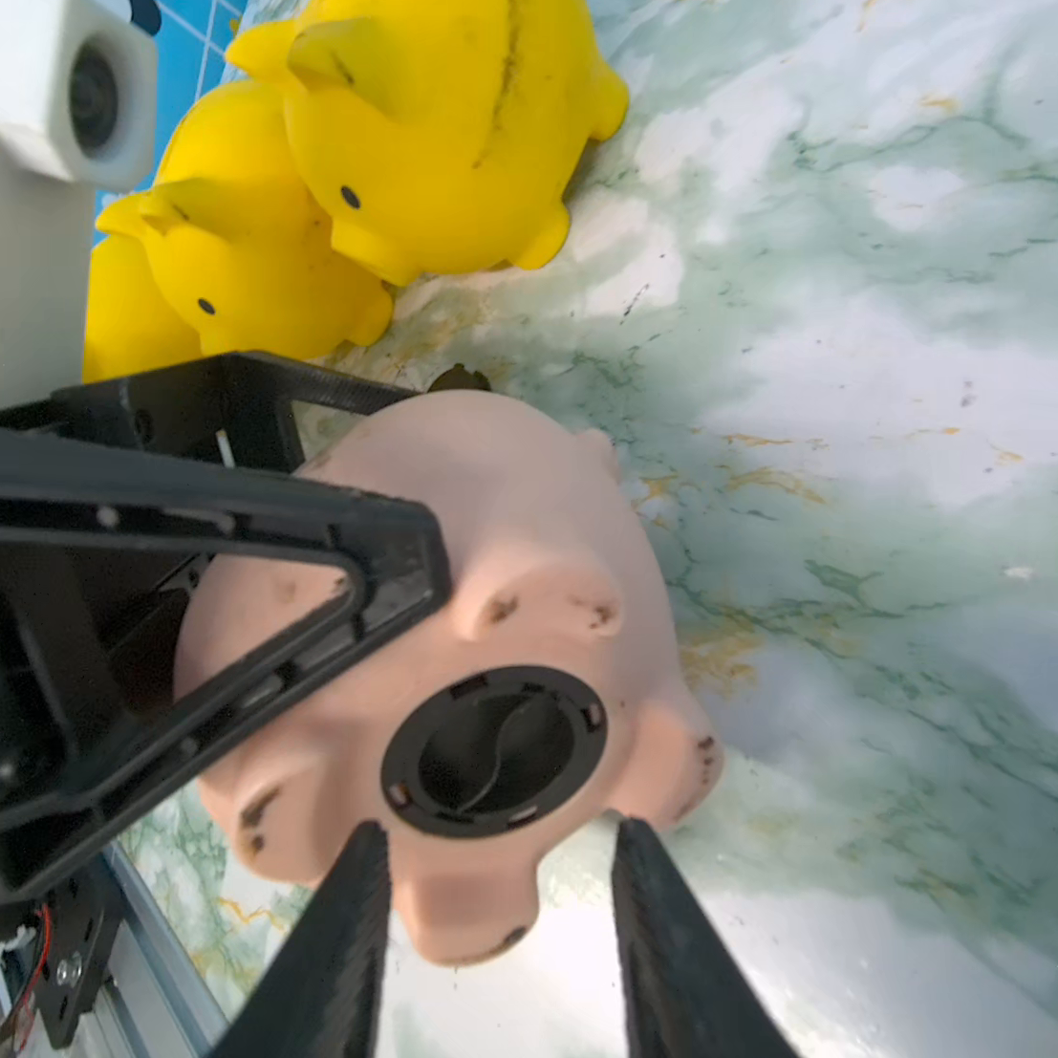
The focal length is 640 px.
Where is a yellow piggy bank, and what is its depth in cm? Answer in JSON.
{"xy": [443, 79], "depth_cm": 18.9}
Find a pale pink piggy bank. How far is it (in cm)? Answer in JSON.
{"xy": [527, 716], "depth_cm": 11.6}
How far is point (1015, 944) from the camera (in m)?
0.117
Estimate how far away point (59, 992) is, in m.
0.312
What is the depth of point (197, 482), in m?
0.095
